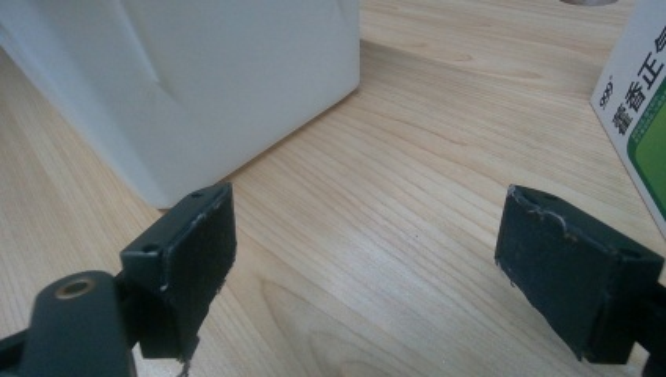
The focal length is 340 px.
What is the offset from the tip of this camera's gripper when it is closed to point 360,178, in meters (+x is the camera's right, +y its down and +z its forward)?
(0.006, -0.012, 0.068)

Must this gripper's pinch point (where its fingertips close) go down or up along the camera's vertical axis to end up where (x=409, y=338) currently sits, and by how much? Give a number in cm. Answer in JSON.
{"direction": "down", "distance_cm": 4.7}

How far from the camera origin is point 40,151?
8.96 inches

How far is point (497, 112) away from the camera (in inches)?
8.18

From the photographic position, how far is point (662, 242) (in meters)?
0.14

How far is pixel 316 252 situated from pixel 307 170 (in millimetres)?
54

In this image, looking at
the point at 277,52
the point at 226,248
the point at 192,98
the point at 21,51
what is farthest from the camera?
the point at 277,52

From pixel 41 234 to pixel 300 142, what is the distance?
144 millimetres

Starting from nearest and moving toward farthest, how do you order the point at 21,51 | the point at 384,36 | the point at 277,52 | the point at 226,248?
the point at 226,248, the point at 21,51, the point at 277,52, the point at 384,36

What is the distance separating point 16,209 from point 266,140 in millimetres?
145

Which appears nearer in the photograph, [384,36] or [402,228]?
[402,228]

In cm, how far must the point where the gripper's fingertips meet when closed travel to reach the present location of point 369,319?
4.5

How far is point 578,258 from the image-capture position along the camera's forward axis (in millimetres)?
69

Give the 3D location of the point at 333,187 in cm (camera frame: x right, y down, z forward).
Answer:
(0.1, 0.0, 17.7)

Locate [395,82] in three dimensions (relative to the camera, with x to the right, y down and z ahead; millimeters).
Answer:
(45, -76, 244)

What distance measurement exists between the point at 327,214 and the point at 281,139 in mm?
68

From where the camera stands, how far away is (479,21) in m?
0.30

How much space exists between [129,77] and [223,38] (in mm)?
42

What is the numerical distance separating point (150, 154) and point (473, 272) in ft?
0.47

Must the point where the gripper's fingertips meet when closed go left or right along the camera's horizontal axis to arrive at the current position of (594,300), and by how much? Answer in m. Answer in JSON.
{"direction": "right", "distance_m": 0.042}

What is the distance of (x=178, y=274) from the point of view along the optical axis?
65 mm

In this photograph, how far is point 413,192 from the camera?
0.17 m

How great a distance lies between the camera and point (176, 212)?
3.04 inches

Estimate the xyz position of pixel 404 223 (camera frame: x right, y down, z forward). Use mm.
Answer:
(33, 16, 157)

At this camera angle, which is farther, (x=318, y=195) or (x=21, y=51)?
(x=318, y=195)

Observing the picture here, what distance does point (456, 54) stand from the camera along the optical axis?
10.41 inches

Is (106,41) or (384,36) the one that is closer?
(106,41)
